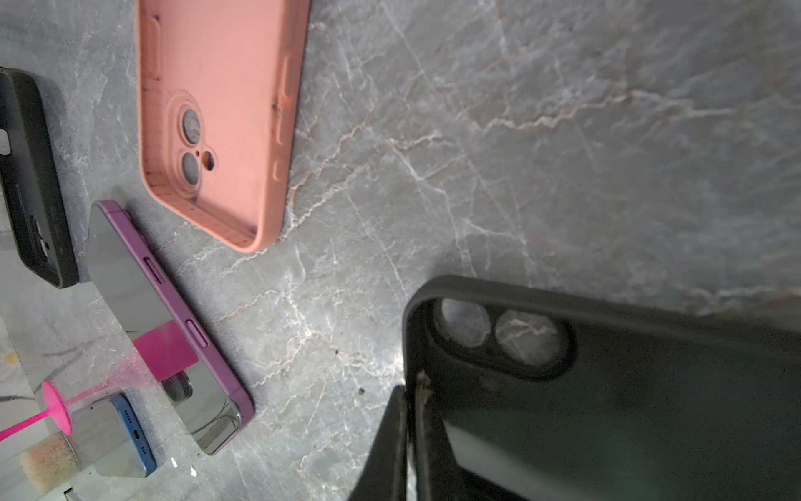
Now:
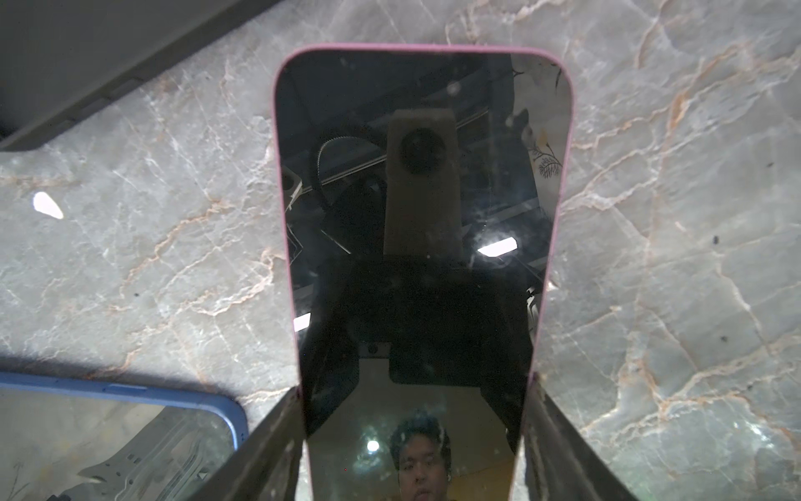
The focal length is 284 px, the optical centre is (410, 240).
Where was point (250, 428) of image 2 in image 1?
out of view
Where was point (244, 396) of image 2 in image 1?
out of view
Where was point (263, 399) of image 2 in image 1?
out of view
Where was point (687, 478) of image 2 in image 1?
out of view
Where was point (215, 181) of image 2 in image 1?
out of view
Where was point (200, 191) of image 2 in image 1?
out of view
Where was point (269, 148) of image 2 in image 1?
out of view
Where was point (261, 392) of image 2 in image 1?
out of view
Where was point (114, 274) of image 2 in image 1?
out of view
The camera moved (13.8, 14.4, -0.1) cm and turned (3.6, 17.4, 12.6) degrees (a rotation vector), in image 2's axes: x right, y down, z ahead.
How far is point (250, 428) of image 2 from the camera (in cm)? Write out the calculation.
Match in image 1: out of view, so can't triangulate
Estimated depth ~ 12.4 cm
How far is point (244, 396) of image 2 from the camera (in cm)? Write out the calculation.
Match in image 1: out of view, so can't triangulate
Estimated depth ~ 12.1 cm
